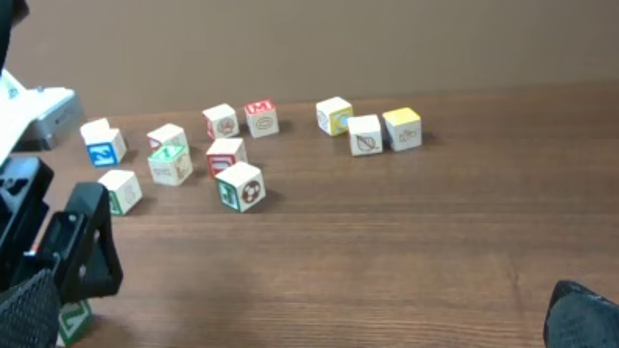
Q1. lateral delta fingertips to the pale wooden cube at (x=239, y=180)
Roughly is fine.
A1. 57 mm to the left

Q2. What's the forward offset of the pale wooden cube at (x=239, y=180) from the fingertips along the tool axis? Roughly is fine.
A2. 308 mm

Q3. Before grasping the red-faced cube at (x=225, y=152), does the gripper need to go left?
A3. yep

Q4. How far does the TCP still need to travel forward to reach the level of the red-faced cube at (x=225, y=152)? Roughly is fine.
A4. 359 mm

